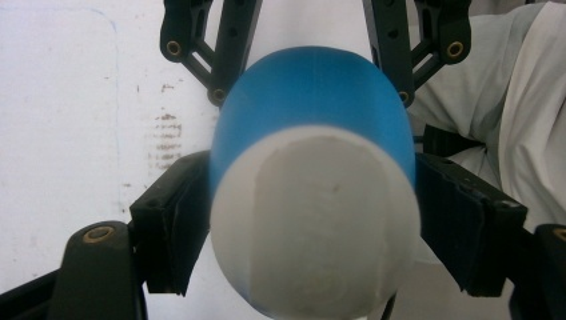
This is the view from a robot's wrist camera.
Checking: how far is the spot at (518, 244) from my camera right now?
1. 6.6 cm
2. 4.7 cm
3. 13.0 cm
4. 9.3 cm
1
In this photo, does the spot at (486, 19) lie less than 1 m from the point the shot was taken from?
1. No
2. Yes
2
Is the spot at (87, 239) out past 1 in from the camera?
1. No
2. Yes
2
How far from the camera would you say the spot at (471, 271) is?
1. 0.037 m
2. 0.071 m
2
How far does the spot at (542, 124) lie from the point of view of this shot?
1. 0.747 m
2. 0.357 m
2
